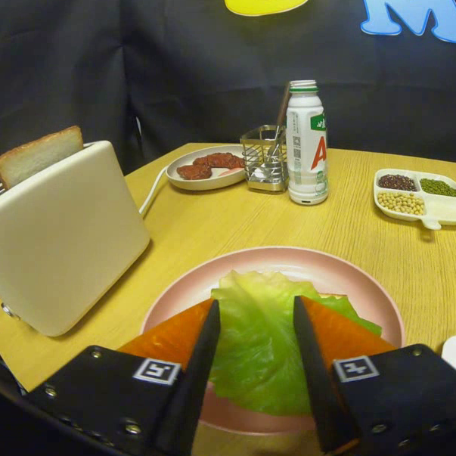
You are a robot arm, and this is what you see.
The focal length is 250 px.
Query: Left or right: which way does the white tray at pixel column 449, row 210 travel to reach the cream toaster in this shot? Answer in JSON.
Result: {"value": "left"}
Query: The white tray at pixel column 449, row 210 is the destination. Which way should the white bottle be pushed: left or right? Answer in JSON.
Result: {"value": "right"}
Query: Is the white tray at pixel column 449, row 210 supposed to come closer to the camera or go farther from the camera to get to the cream toaster? Answer in JSON.
Result: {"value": "closer"}
